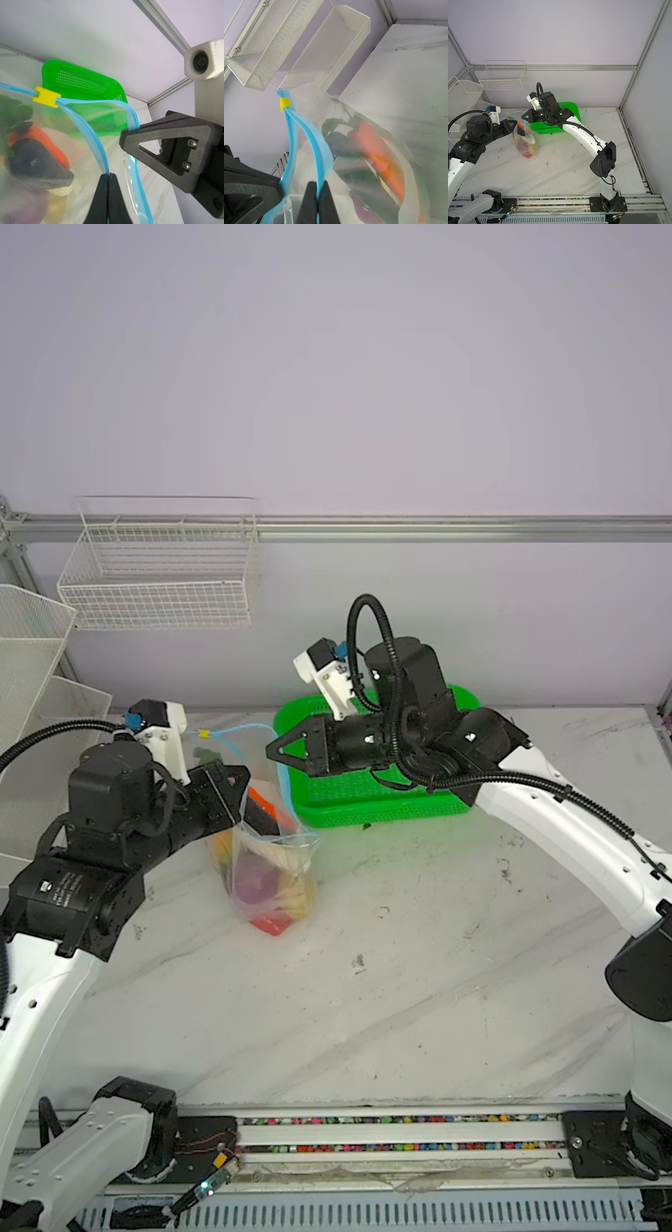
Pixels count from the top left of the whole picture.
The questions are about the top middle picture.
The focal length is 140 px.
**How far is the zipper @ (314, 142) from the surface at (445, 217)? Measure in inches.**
14.1 inches

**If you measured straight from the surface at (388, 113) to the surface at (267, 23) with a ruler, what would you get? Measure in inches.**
17.0 inches

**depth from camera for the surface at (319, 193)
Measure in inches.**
3.2 inches

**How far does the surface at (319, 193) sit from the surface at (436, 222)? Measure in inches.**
13.9 inches

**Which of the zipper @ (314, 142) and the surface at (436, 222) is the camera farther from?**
the surface at (436, 222)

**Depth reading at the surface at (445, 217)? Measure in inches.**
12.4 inches

